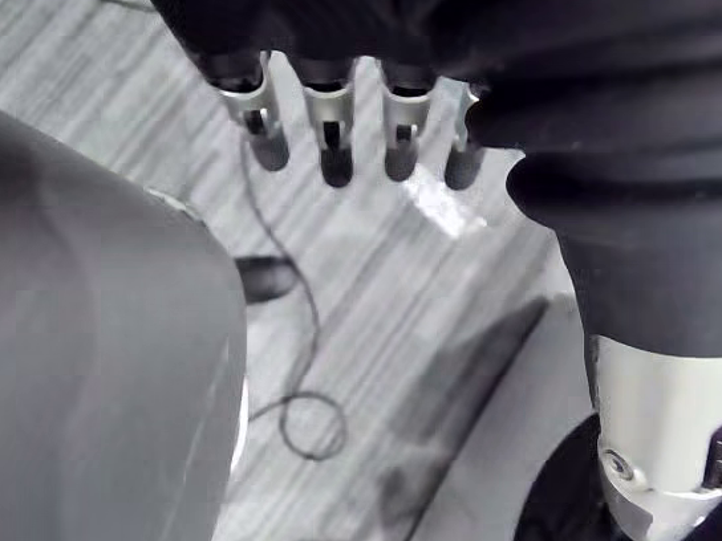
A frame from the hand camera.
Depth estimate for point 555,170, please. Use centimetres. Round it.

Maybe 9 cm.

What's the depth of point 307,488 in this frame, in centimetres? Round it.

Maybe 62 cm.

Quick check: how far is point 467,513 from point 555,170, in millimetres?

About 671 mm.

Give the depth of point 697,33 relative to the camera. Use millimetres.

It's 66 mm away.

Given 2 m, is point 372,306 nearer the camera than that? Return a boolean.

true

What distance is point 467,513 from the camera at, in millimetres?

Roughly 611 mm.

